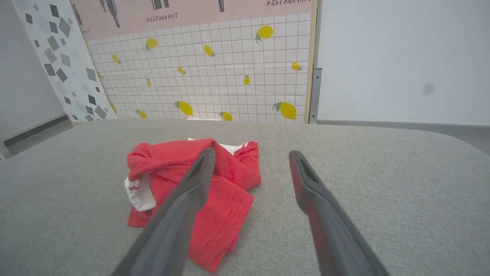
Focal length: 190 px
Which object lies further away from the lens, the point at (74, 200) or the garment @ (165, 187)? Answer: The point at (74, 200), I'd say.
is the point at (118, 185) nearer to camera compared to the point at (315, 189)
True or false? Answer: false
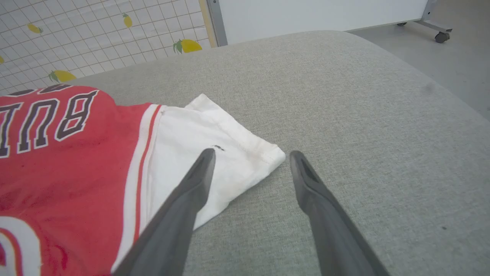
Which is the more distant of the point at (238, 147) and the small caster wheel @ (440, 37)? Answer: The small caster wheel @ (440, 37) is further.
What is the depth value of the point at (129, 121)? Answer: That's 184 millimeters.
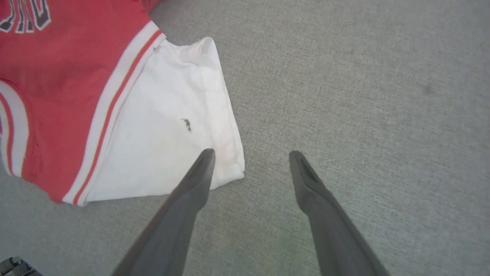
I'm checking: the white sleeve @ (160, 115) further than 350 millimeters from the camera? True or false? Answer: false
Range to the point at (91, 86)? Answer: 148 millimeters.
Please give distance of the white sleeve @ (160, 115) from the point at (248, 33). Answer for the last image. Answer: Straight line: 108 millimeters.
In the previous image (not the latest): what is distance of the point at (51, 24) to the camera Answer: It's roughly 672 millimeters from the lens.
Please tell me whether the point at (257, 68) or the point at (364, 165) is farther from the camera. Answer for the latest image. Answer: The point at (257, 68) sits farther back.
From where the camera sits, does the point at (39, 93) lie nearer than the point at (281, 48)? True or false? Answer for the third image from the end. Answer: false
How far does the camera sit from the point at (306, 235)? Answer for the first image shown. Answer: Roughly 204 millimeters from the viewpoint.
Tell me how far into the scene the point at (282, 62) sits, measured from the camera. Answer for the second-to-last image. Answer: Close to 276 millimeters.
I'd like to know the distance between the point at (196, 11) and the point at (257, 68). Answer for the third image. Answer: It comes to 93 millimeters.
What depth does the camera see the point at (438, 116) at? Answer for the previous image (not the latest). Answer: It's roughly 185 millimeters from the lens.
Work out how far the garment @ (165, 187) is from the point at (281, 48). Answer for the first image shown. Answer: Just about 794 millimeters.
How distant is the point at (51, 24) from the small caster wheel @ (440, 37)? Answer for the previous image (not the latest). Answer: Approximately 1862 millimeters.
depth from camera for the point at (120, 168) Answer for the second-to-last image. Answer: Maybe 159 millimeters.
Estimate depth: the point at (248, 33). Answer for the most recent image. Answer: 173 millimeters or so.
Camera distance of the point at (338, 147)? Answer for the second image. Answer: Roughly 163 millimeters.
